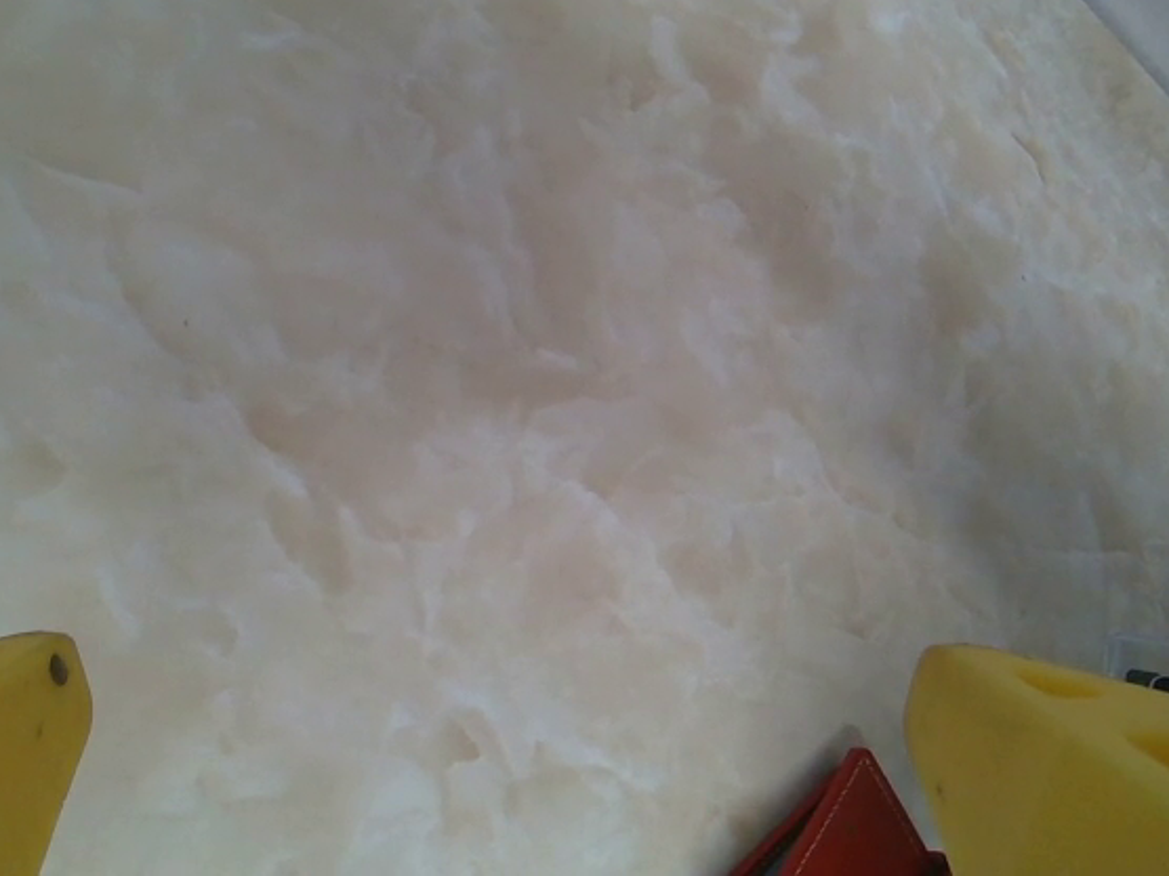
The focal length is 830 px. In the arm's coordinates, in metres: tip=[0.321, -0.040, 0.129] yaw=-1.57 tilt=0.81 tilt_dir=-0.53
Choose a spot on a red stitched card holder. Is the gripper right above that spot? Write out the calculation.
Red stitched card holder: pixel (852, 828)
Spot straight below the gripper: (262, 617)
Gap right in the image ~ 0.175 m
Gap up in the image ~ -0.065 m
Image right, in the arm's axes = (cos(yaw), sin(yaw)) = (cos(-1.57), sin(-1.57)) = (0.001, -1.000)
Image up, in the arm's axes = (-sin(yaw), cos(yaw)) = (1.000, 0.001)
Move = gap right * image right + gap up * image up = 0.175 * (0.001, -1.000) + (-0.065) * (1.000, 0.001) = (-0.065, -0.175) m
New position = tip + move = (0.321, -0.040) + (-0.065, -0.175) = (0.256, -0.215) m
Distance to move = sqrt((-0.065)**2 + (-0.175)**2) = 0.187 m
Lined up (within 0.02 m)? 0.187 >= 0.02, so no
